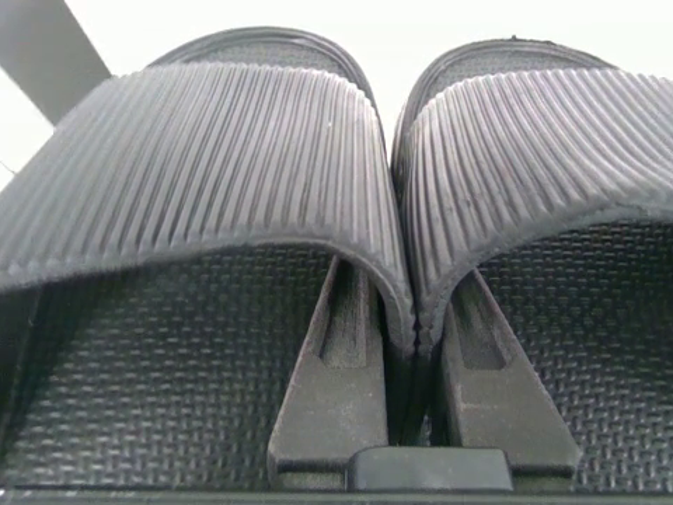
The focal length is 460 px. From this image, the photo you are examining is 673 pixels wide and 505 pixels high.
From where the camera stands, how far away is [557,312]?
114mm

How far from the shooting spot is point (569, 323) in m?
0.11

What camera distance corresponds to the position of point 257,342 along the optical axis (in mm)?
112

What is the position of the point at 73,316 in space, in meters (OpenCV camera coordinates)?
(-0.064, 0.016, 0.115)

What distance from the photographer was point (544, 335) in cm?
11.3

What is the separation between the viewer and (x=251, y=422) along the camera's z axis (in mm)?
101

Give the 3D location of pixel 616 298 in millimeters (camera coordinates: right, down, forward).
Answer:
(72, 12, 113)

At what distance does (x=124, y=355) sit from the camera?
4.49 inches

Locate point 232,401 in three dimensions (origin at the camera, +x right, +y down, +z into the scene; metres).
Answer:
(-0.024, 0.034, 0.105)

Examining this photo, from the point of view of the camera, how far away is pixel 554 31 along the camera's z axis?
357 millimetres

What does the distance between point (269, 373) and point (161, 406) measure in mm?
27

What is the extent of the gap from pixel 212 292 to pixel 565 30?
375 millimetres

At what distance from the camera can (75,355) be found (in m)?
0.11

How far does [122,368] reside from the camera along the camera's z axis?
0.11 metres
